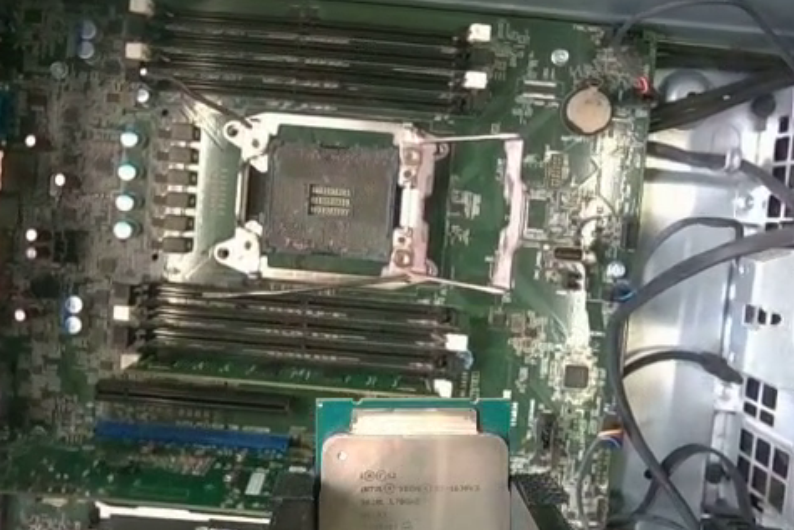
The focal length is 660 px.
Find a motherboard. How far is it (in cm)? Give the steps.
Pixel: (288, 203)
Edge pixels: (6, 281), (602, 333)
Apparent size = sqrt((602 - 6)^2 + (333 - 281)^2) = 598 px
Real size ≈ 28.2 cm
Distance = focal length * real size / apparent size = 660 * 28.2 / 598 = 31.1 cm
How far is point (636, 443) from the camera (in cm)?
30.3
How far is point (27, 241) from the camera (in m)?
0.30
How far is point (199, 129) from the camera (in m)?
0.31
